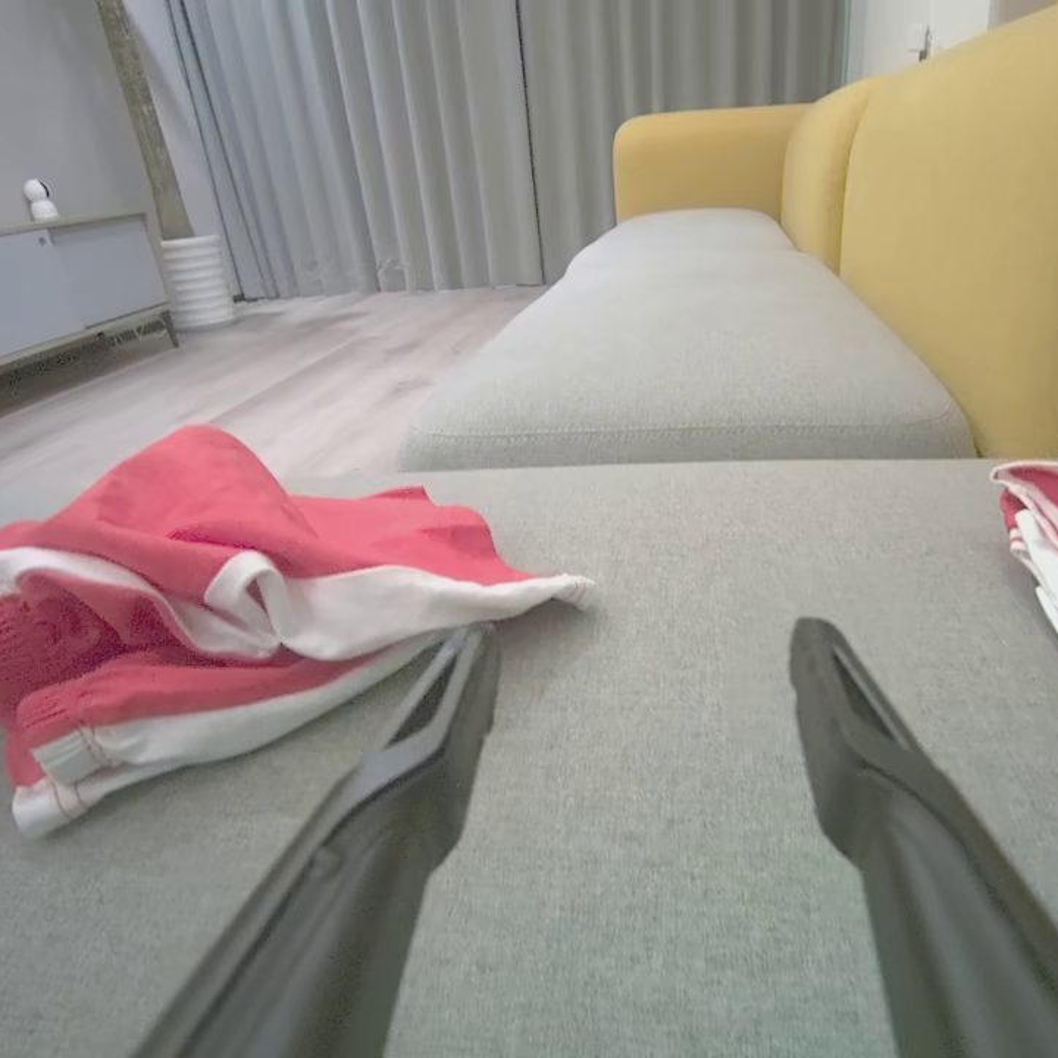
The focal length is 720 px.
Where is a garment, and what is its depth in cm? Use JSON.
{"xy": [146, 626], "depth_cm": 23.4}
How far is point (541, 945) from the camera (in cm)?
18.5
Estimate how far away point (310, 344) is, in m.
2.795
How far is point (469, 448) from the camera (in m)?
0.682
